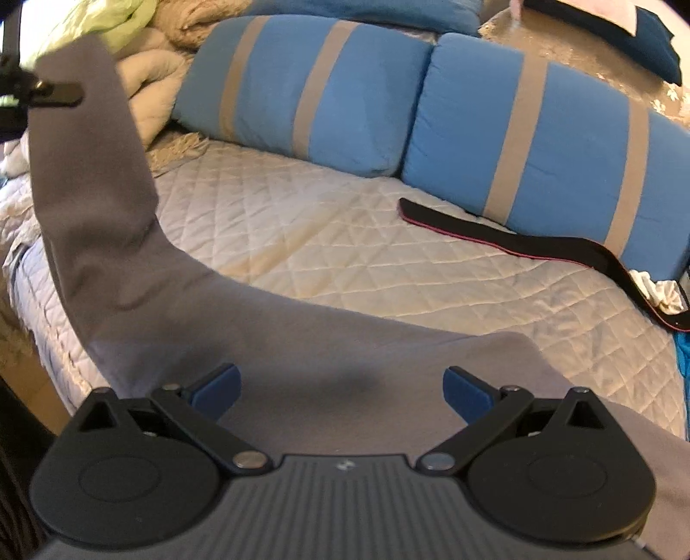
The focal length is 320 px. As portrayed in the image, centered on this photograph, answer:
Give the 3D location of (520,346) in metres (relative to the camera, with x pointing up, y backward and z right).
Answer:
(-0.052, -0.260, 0.164)

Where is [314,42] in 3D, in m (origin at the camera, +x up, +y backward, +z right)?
(0.510, -0.512, -0.059)

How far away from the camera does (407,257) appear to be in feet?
1.359

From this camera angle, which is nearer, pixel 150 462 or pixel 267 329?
pixel 150 462

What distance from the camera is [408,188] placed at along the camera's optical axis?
0.551 meters

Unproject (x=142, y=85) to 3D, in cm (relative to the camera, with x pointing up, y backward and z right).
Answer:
(50.0, -54.5, -48.8)

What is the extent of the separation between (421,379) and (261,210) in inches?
13.81

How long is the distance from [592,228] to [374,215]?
37.5cm

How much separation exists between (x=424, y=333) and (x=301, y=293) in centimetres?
13.8

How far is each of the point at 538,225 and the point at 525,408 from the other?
19.41 inches

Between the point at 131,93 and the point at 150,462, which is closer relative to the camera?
the point at 150,462

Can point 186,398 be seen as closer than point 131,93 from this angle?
Yes

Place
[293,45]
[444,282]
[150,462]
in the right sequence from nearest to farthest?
[150,462] → [444,282] → [293,45]

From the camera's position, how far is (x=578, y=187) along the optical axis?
397 mm

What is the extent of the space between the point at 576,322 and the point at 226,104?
0.785m

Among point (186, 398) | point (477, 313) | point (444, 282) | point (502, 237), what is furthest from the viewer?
point (502, 237)

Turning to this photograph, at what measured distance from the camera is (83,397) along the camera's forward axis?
0.727 feet

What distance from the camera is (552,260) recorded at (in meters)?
0.412

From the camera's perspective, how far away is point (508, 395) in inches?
3.20

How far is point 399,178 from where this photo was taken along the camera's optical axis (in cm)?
58.7

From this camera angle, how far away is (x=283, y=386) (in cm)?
22.2

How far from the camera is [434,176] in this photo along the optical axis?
52.6 centimetres

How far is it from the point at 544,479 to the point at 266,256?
36.1 centimetres
